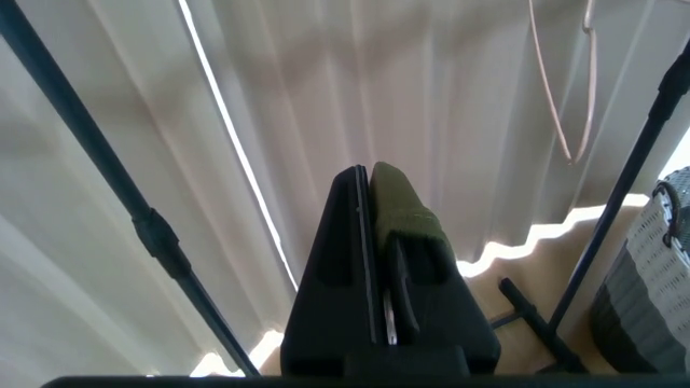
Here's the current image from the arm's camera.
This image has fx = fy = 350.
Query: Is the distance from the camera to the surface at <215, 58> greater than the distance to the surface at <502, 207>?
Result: Nope
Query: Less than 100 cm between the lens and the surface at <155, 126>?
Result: Yep
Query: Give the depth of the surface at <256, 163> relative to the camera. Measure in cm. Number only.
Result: 69.2
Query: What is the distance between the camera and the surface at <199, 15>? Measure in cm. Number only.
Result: 51.0
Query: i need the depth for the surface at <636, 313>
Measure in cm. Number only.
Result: 82.4
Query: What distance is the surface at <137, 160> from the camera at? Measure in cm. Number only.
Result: 63.4
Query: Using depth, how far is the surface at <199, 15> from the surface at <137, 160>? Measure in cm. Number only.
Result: 28.7
